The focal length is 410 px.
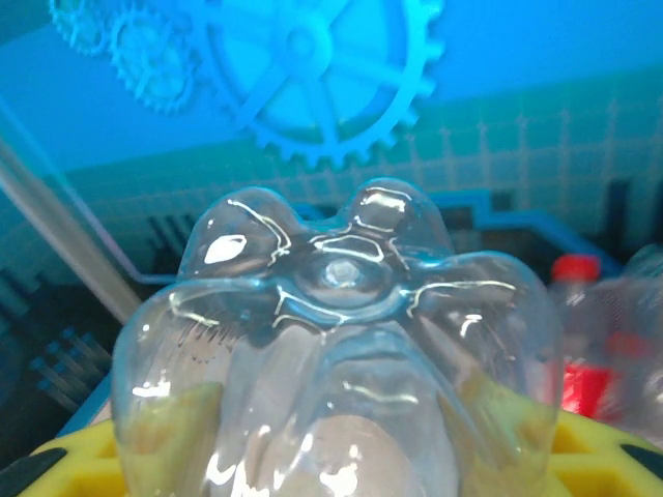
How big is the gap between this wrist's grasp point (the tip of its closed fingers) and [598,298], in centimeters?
30.8

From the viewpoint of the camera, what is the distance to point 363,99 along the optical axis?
0.438 m

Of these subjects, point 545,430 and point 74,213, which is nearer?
point 545,430

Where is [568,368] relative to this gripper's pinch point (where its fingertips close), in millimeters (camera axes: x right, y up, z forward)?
(169, -49, 198)

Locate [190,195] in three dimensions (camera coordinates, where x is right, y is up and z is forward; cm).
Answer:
(-22.2, 8.9, 63.0)

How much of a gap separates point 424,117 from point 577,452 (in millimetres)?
409

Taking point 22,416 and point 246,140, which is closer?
point 246,140

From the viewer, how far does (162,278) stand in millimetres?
813

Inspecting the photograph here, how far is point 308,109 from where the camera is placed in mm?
468

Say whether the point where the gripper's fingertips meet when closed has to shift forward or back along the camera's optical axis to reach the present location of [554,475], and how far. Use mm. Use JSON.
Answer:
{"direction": "back", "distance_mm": 36}

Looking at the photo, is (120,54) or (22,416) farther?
(22,416)

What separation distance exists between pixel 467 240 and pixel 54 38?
59.9cm

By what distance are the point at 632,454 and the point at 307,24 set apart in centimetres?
44.0

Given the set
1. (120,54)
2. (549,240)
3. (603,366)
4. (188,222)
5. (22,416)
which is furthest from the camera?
(22,416)

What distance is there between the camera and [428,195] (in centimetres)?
48.5

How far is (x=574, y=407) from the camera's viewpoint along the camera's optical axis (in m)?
0.277

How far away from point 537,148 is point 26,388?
90.8 centimetres

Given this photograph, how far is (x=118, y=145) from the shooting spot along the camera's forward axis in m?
0.614

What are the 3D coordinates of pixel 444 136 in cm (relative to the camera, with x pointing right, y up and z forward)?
(11.9, 12.4, 43.2)

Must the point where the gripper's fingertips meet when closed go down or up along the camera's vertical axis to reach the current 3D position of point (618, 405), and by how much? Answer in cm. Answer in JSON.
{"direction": "down", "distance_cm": 6.7}

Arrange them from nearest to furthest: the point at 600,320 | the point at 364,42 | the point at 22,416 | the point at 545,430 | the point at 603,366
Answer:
1. the point at 545,430
2. the point at 603,366
3. the point at 600,320
4. the point at 364,42
5. the point at 22,416

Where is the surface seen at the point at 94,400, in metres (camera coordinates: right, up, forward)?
(-0.487, -0.302, 0.821)

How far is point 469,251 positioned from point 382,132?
0.188 meters

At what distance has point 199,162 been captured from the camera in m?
0.580

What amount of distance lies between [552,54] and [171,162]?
0.500 m

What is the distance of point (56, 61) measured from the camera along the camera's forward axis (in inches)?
21.77

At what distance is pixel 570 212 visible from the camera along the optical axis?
1.430 ft
